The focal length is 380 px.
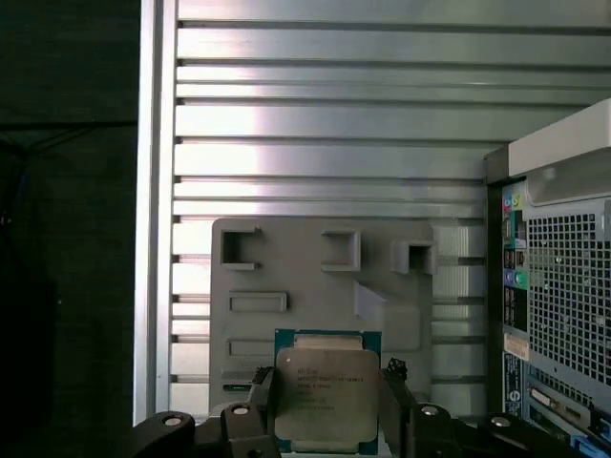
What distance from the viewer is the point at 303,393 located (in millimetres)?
154

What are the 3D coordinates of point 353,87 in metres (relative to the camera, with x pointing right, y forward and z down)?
(0.050, 0.382, -0.149)

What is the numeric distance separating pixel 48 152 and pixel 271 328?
1227 mm

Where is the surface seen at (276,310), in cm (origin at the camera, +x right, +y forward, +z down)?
(-2.7, 36.0, 7.3)

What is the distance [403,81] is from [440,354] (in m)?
0.278

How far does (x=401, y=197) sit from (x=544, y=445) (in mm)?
299

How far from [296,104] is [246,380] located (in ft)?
0.891

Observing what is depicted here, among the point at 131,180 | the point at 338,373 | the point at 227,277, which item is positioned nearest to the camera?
the point at 338,373

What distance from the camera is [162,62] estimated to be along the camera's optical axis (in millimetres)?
381

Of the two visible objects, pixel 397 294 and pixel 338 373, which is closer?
pixel 338 373

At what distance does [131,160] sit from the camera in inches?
47.89

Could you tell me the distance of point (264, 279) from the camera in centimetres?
37.0

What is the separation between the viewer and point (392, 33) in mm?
383

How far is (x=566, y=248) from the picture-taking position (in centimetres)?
27.5

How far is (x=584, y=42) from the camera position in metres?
0.383

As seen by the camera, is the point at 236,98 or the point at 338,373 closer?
the point at 338,373

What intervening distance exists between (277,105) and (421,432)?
1.122 feet

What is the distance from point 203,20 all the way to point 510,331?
1.408 ft

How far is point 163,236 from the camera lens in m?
0.377

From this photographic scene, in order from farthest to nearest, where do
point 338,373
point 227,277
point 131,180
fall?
point 131,180 > point 227,277 > point 338,373

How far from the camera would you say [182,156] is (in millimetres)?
379

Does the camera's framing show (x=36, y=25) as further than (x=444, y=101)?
Yes

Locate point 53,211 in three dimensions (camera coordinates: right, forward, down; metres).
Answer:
(-0.815, 1.219, -0.075)
